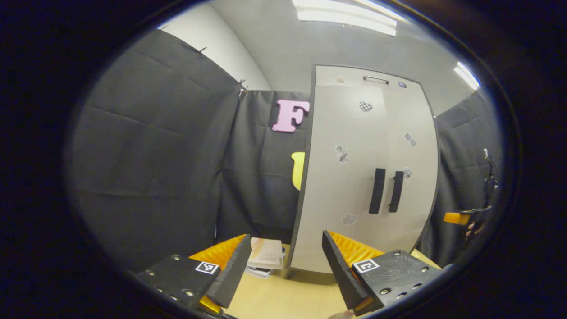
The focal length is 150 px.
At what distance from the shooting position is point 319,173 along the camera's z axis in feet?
1.568

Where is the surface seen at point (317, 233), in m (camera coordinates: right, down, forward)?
(0.127, 0.306, 0.455)

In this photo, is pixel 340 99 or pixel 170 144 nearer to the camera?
pixel 340 99

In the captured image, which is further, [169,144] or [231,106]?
[231,106]

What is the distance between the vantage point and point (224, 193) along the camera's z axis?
3.239 ft

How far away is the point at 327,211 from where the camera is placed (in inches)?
17.90

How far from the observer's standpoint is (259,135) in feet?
3.660

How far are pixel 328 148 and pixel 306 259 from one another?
0.515 meters

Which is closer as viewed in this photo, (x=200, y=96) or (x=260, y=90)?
(x=200, y=96)

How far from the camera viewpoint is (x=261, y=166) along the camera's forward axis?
1.051 metres

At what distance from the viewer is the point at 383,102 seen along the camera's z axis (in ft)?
1.384

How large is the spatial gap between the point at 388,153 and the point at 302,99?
969 mm

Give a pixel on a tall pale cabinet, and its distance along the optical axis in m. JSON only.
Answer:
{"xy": [349, 178], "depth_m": 0.443}

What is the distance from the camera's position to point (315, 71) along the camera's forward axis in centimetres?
52.5

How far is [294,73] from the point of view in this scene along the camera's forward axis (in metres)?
2.208

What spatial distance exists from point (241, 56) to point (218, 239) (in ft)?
8.273

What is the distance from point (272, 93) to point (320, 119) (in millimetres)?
910

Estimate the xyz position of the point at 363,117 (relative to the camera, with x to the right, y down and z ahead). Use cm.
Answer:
(29.0, -17.3, 44.3)
